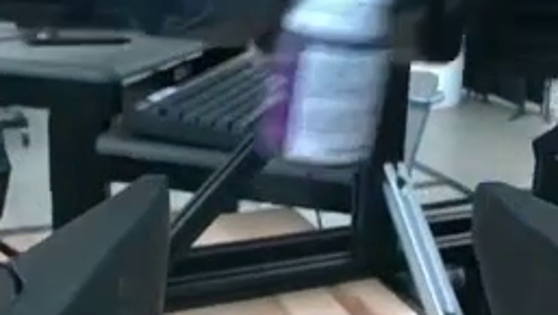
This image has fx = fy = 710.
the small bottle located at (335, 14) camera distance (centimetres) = 11
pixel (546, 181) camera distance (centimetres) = 75
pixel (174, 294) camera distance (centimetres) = 58
